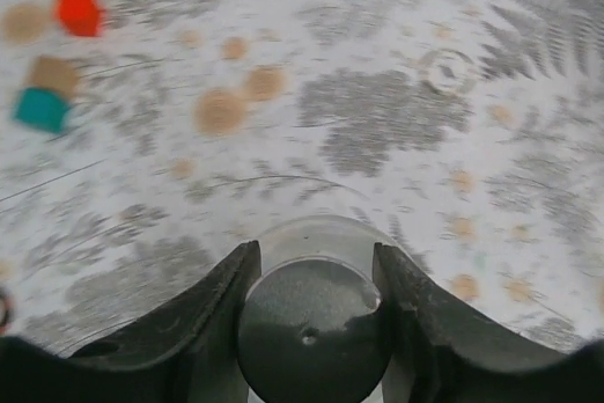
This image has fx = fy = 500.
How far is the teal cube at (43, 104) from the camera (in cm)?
35.4
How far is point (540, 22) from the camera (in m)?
0.398
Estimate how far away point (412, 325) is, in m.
0.092
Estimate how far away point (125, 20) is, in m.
0.399
